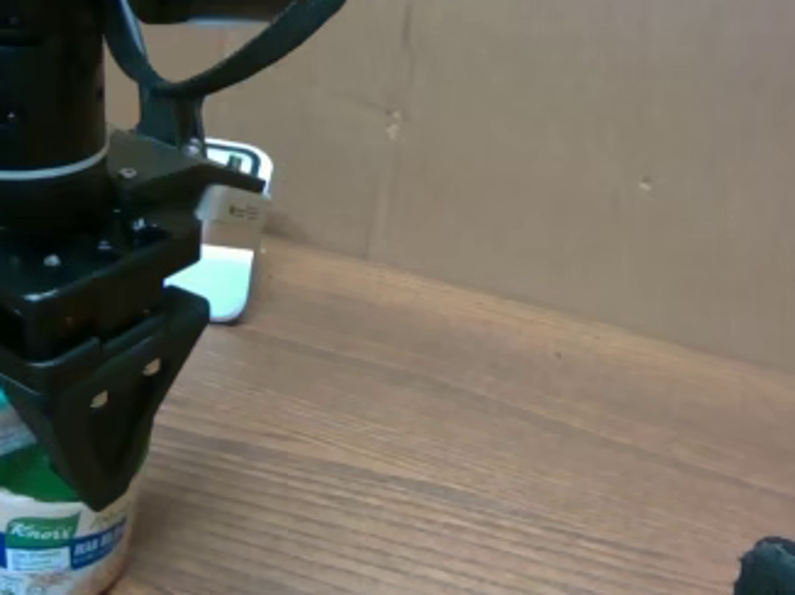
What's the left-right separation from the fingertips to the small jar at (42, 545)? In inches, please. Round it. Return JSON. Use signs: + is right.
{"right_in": -4}
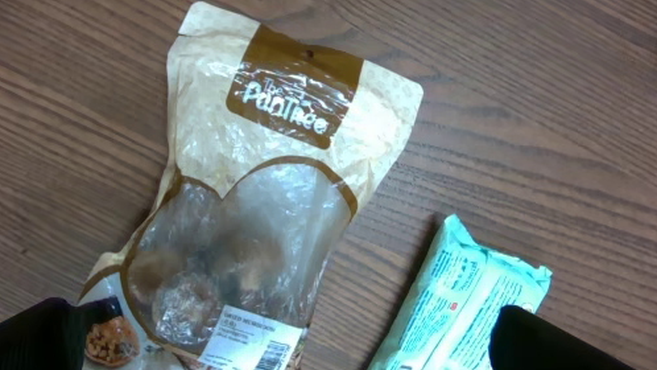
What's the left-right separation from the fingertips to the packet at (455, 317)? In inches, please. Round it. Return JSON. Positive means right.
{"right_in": 4}
